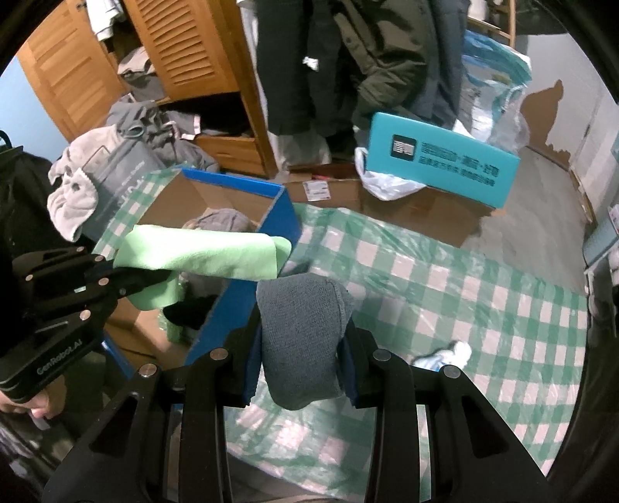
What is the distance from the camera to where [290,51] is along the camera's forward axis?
401mm

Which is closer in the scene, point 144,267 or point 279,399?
point 279,399

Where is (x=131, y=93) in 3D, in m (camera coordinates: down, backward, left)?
(-0.814, -0.799, 0.870)

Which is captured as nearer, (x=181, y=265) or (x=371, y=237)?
(x=181, y=265)

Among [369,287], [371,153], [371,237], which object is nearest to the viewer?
[369,287]

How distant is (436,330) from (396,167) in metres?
0.343

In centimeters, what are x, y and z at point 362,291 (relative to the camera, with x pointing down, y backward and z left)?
(5.8, -32.4, -8.8)

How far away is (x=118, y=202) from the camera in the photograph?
54.8 centimetres

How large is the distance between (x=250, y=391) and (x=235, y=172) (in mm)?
1082

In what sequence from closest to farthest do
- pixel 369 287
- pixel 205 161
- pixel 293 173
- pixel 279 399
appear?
pixel 279 399
pixel 369 287
pixel 293 173
pixel 205 161

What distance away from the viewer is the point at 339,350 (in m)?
0.090

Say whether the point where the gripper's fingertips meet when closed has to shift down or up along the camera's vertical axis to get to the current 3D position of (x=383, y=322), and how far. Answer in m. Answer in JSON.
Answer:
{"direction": "down", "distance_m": 0.063}

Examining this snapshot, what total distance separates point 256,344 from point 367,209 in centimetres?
64.6

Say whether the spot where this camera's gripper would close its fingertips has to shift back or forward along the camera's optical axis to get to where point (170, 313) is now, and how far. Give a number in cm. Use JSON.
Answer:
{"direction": "forward", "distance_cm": 12.4}

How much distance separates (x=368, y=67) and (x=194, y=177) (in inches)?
17.90

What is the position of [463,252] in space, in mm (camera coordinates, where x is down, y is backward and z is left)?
(4, -304, -251)

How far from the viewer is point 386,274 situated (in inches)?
13.00

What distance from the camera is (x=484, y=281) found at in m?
0.285

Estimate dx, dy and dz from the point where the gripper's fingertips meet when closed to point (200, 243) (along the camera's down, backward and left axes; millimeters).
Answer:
(-41, -14, 64)

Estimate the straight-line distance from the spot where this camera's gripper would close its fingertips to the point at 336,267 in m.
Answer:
0.217

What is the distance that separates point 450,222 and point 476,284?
32.1 centimetres

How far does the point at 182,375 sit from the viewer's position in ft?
0.228

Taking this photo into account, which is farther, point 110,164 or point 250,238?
point 110,164

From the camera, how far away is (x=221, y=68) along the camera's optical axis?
0.554m

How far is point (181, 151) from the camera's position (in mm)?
879

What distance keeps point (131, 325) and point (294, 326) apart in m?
0.419

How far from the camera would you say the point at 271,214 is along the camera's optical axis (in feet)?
0.910
